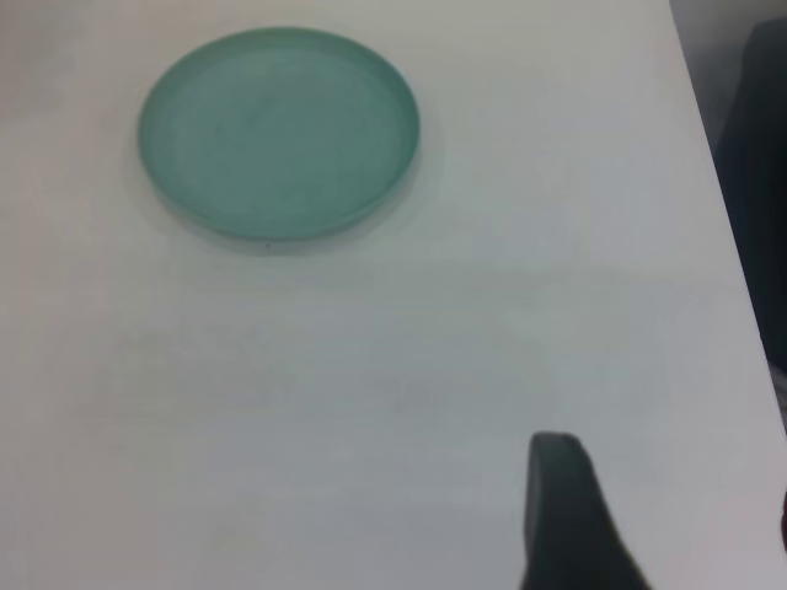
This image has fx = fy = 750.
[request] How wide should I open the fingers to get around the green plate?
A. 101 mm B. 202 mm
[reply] B. 202 mm
